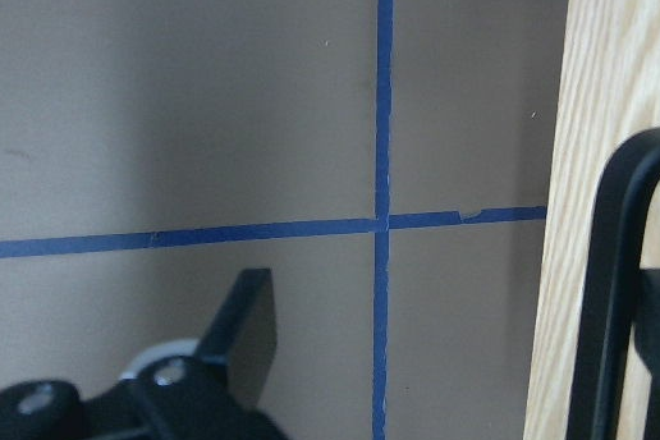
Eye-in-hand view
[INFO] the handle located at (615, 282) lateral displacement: right 3.6 centimeters
